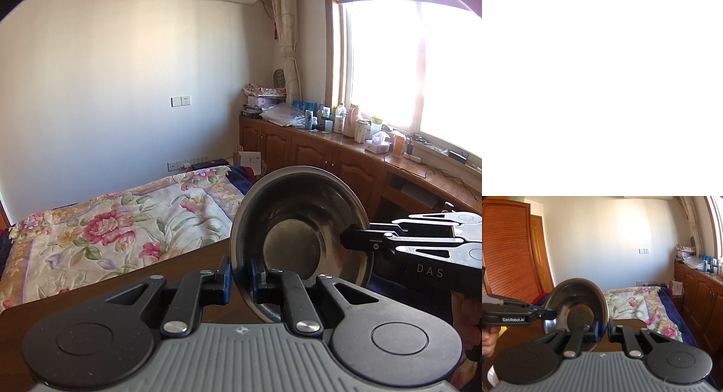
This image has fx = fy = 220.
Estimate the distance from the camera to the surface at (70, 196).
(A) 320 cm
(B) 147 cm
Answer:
B
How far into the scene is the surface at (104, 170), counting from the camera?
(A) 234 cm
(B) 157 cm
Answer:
B
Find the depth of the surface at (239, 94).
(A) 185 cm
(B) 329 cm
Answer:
A
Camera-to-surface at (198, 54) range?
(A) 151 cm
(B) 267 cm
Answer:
A
